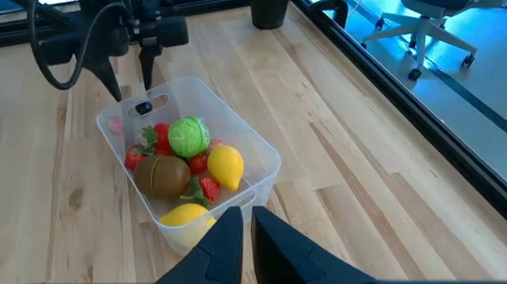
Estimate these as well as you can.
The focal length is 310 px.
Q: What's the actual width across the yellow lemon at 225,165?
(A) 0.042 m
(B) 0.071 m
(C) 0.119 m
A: A
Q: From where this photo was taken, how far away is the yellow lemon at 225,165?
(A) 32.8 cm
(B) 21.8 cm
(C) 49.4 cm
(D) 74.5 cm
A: A
